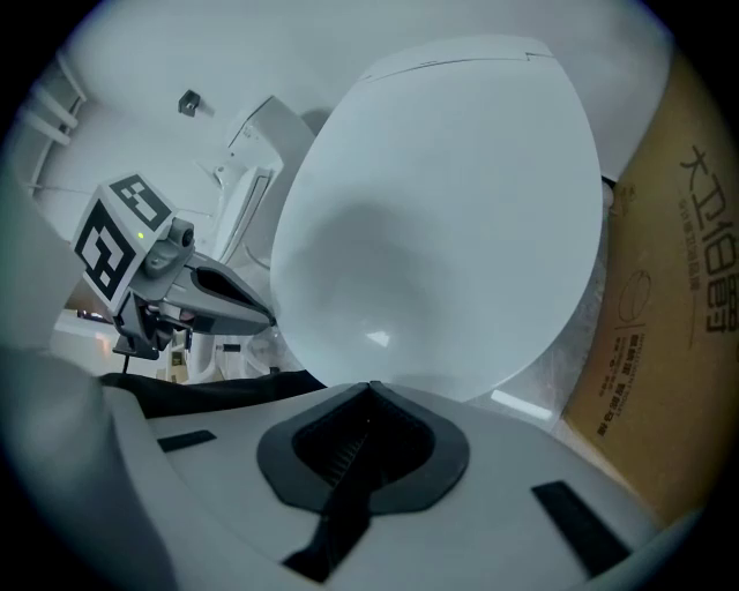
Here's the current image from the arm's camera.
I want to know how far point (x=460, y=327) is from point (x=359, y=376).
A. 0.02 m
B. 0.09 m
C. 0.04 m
B
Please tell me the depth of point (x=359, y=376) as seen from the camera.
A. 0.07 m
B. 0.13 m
B
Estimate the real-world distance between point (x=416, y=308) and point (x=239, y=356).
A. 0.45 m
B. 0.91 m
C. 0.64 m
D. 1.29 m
D
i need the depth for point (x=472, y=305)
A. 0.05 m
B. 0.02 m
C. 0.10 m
C
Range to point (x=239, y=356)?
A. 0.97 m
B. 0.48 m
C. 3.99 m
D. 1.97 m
A
